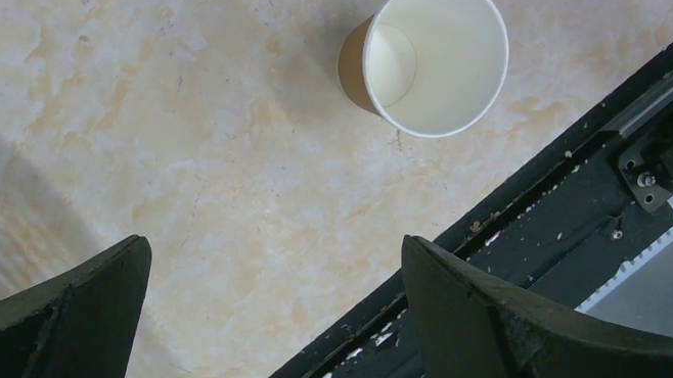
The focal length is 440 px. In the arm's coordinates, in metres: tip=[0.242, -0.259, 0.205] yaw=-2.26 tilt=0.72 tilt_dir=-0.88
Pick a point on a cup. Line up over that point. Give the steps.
Cup: pixel (421, 62)
Spot straight below the gripper: (234, 174)
Gap right in the picture ≈ 0.140 m
Gap up in the picture ≈ 0.084 m
Picture right, in the arm's axes = (cos(yaw), sin(yaw)) = (cos(-2.26), sin(-2.26)) = (-0.636, -0.772)
Picture up, in the arm's axes = (-sin(yaw), cos(yaw)) = (0.772, -0.636)
Move = gap right * picture right + gap up * picture up = 0.140 * (-0.636, -0.772) + 0.084 * (0.772, -0.636) = (-0.024, -0.162) m
Target = tip + move = (0.242, -0.259) + (-0.024, -0.162) = (0.218, -0.421) m
Length of the move = sqrt((-0.024)^2 + (-0.162)^2) = 0.164 m
Lined up to begin with (within 0.02 m)? 0.164 >= 0.02, so no
